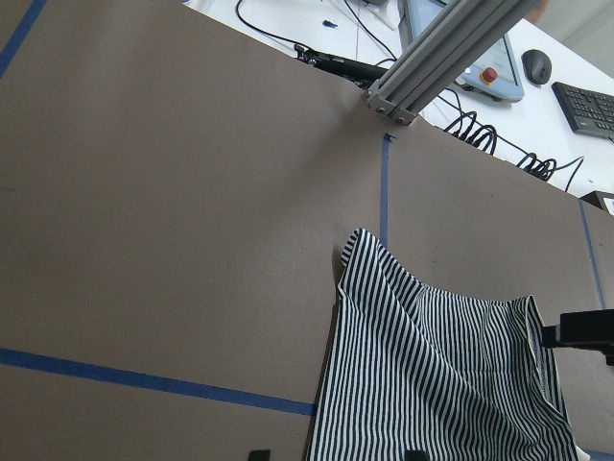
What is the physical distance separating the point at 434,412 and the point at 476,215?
0.278m

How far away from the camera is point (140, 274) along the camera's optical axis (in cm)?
36.6

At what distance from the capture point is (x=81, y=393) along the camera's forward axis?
314mm

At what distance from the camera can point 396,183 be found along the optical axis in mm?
556

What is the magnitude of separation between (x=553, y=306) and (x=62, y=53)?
652 mm

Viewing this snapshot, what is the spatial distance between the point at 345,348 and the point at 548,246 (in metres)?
0.405

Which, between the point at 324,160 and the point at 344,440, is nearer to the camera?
the point at 344,440

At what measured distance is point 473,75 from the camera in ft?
2.972

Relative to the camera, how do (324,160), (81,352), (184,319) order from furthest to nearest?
(324,160)
(184,319)
(81,352)

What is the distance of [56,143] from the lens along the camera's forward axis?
1.233 feet

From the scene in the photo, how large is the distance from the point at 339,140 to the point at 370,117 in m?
0.073

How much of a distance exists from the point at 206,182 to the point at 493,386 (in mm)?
380

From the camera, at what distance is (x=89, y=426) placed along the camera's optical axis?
308 millimetres

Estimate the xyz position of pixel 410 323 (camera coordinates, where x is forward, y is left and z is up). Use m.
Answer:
(0.446, -0.103, -0.090)

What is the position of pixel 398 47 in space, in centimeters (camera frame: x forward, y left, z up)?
(87.4, -17.8, 36.3)

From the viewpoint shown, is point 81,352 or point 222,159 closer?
point 81,352

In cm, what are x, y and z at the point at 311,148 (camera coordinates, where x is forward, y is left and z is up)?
(51.1, -0.4, 9.7)

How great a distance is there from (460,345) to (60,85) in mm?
478

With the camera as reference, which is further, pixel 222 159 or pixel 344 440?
pixel 222 159

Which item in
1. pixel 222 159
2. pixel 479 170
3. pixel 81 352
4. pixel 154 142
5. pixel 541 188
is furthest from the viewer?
pixel 541 188

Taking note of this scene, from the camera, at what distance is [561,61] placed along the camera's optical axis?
48.37 inches

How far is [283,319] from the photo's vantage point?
40.8cm

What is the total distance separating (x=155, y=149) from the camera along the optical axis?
0.418 m
